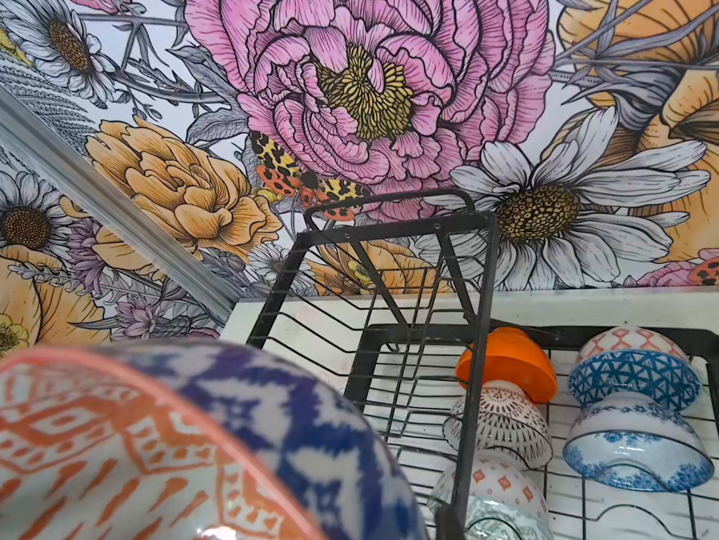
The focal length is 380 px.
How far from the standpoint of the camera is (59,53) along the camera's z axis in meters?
0.509

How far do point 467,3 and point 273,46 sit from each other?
0.193 m

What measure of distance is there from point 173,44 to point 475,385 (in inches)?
17.46

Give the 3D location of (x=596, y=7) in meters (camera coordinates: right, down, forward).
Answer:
(0.183, -0.187, 0.285)

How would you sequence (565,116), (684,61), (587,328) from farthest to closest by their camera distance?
(587,328) → (565,116) → (684,61)

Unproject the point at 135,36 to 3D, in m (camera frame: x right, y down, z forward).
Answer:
(-0.223, -0.221, 0.458)

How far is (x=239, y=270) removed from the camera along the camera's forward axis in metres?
0.774

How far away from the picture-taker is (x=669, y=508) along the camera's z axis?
11.77 inches

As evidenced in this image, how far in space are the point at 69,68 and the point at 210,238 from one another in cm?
26.6

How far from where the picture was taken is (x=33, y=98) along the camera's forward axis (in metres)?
0.580

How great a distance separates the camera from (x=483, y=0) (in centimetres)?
31.2

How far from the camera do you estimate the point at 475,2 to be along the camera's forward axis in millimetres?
316

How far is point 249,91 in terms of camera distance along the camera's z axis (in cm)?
45.9

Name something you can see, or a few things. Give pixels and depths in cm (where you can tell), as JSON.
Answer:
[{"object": "orange bowl", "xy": [509, 364], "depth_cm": 37.0}, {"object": "raised tier", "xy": [391, 229]}]

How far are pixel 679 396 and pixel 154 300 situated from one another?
0.794 m

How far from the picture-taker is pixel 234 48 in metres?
0.427

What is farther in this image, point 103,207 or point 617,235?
point 103,207

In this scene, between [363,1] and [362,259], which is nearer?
[363,1]
